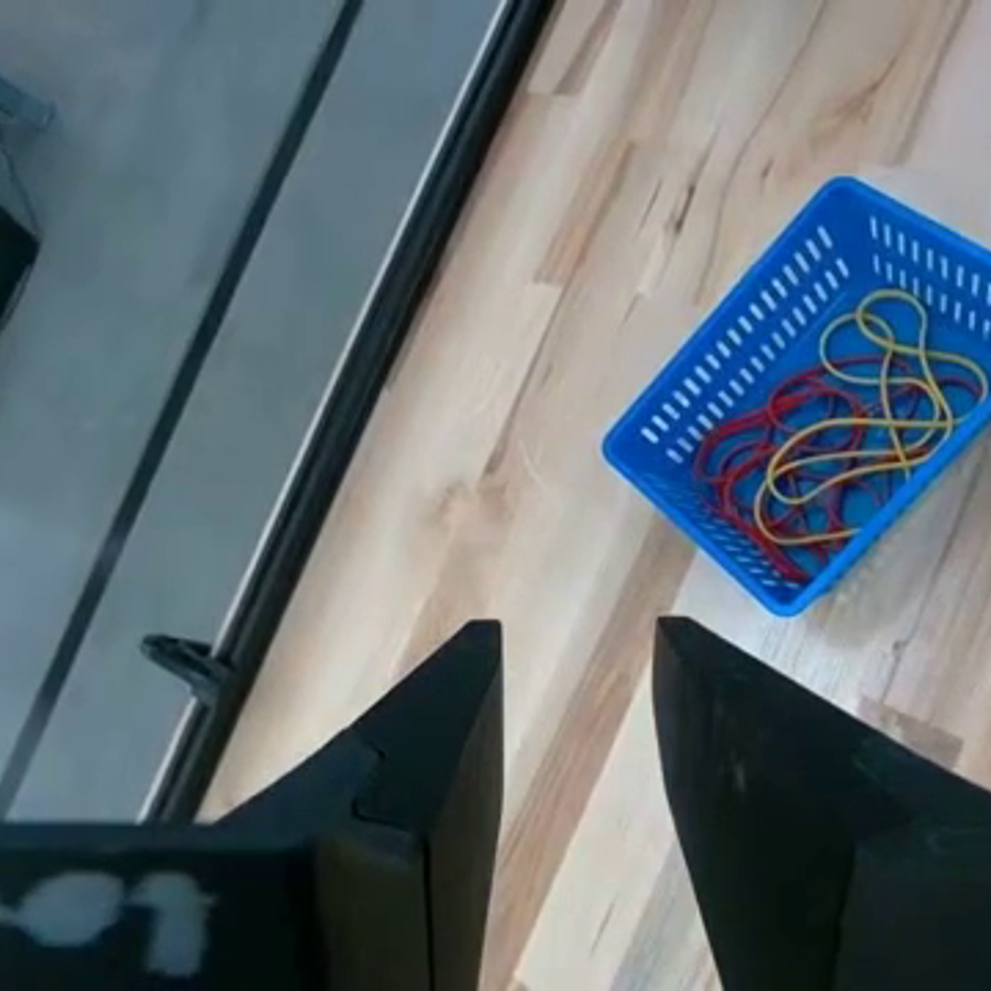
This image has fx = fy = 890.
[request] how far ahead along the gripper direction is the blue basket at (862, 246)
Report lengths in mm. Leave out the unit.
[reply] 307
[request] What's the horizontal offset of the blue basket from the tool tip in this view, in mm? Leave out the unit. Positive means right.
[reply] 145
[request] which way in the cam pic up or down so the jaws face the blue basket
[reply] up
